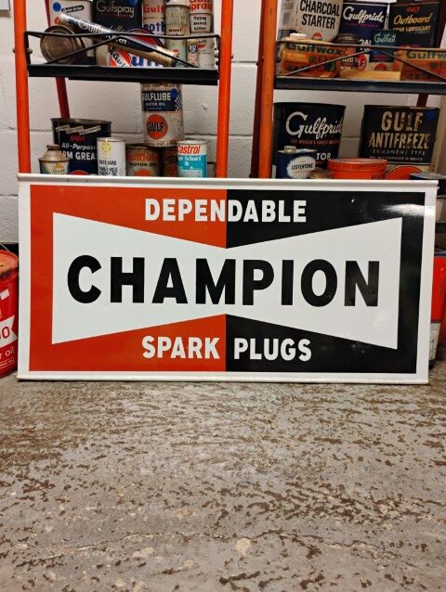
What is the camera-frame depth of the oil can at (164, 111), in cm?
117.1
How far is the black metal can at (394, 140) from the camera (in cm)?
123.6
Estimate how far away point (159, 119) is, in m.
1.119
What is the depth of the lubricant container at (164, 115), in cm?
117.1
